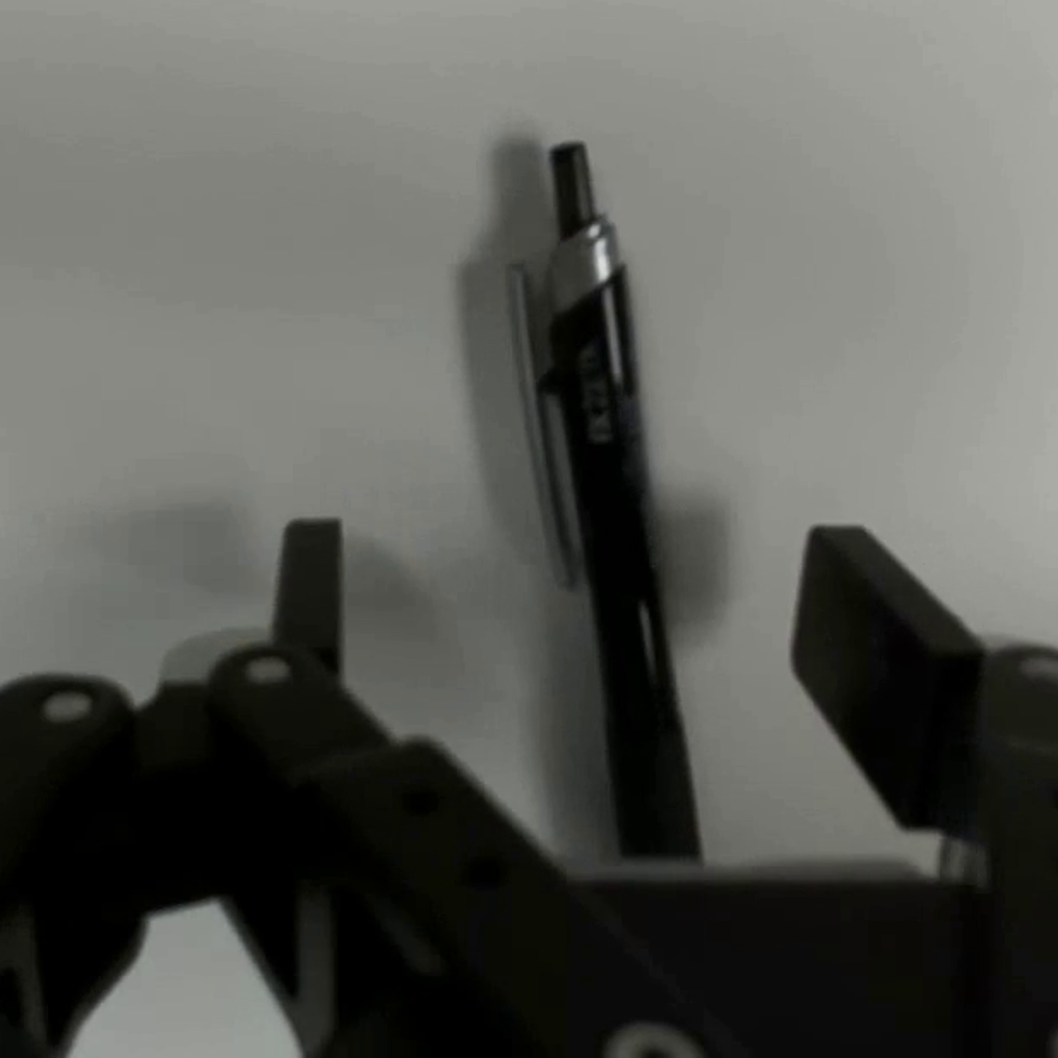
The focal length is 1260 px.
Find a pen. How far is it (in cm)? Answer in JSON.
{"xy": [579, 396], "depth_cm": 16.6}
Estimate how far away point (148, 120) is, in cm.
16.4
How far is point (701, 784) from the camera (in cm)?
19.2
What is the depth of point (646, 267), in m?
0.17
